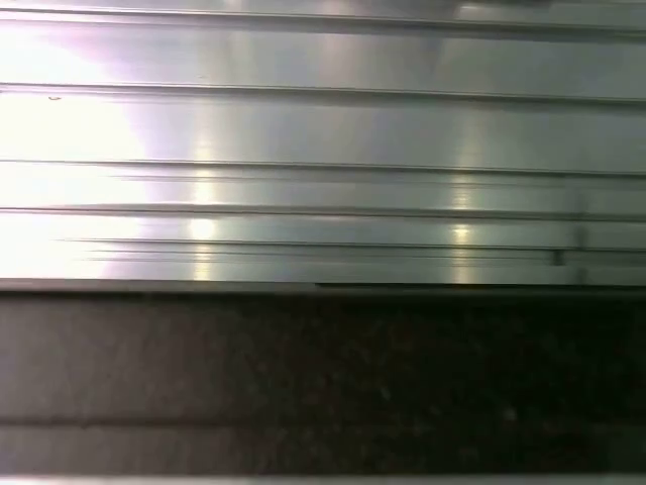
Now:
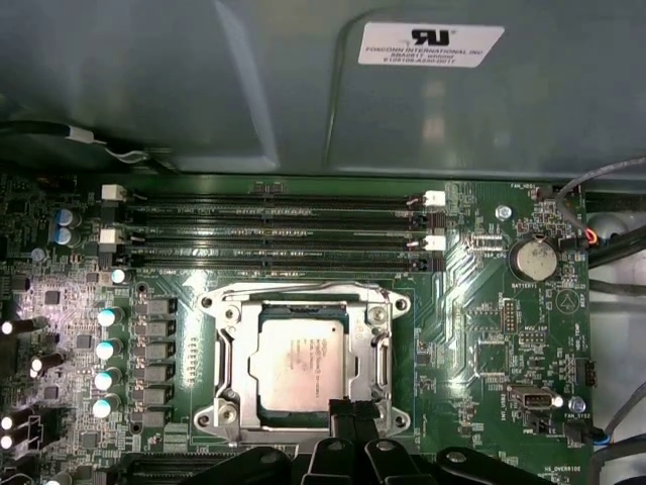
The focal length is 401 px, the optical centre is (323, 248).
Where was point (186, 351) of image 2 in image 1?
out of view
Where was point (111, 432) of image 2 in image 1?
out of view
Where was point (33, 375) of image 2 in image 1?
out of view
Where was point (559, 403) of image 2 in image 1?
out of view
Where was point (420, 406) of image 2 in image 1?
out of view
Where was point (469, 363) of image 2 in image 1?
out of view
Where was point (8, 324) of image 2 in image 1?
out of view
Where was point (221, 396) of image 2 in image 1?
out of view
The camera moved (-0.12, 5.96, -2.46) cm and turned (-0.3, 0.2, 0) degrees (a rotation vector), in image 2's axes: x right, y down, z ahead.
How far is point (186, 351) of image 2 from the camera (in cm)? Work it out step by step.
Same point in image 1: out of view, so can't triangulate
Depth by eye ~ 19.2 cm
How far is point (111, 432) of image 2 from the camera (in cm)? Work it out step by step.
Same point in image 1: out of view, so can't triangulate
Depth by eye ~ 18.8 cm
